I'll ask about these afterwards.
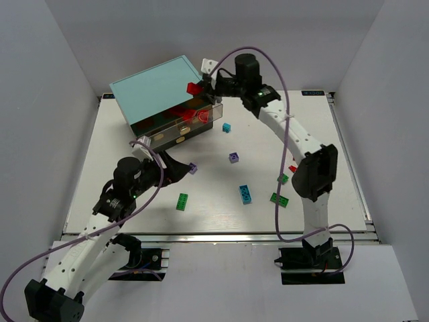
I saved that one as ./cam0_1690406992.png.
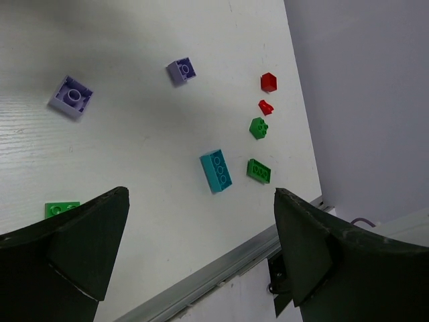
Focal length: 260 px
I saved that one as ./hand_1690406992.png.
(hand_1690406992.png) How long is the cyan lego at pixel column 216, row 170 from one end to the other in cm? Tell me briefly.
Somewhere around 6.4 cm.
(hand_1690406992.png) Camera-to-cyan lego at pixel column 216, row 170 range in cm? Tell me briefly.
42.8 cm.
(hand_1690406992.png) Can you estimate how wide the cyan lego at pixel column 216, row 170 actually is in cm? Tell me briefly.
Somewhere near 3.9 cm.
